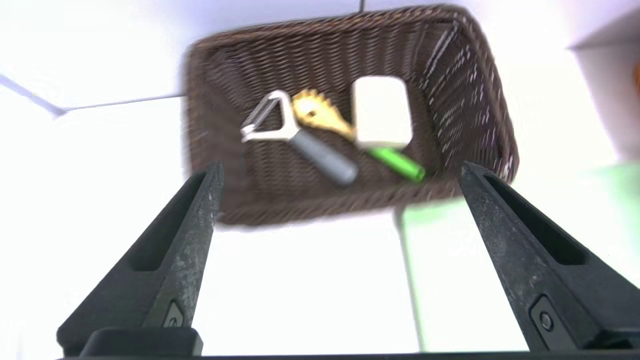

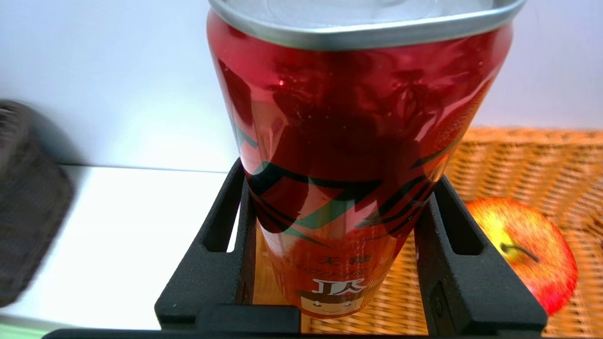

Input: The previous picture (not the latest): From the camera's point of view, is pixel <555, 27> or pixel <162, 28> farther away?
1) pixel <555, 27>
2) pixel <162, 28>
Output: 1
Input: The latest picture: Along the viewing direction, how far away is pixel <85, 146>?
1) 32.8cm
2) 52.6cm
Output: 1
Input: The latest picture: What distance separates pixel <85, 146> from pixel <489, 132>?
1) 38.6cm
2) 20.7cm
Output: 1
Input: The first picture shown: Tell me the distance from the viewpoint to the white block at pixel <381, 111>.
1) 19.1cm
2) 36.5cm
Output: 2
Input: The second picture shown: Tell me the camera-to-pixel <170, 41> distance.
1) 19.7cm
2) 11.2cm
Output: 1
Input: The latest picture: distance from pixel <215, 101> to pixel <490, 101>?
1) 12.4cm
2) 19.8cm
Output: 2
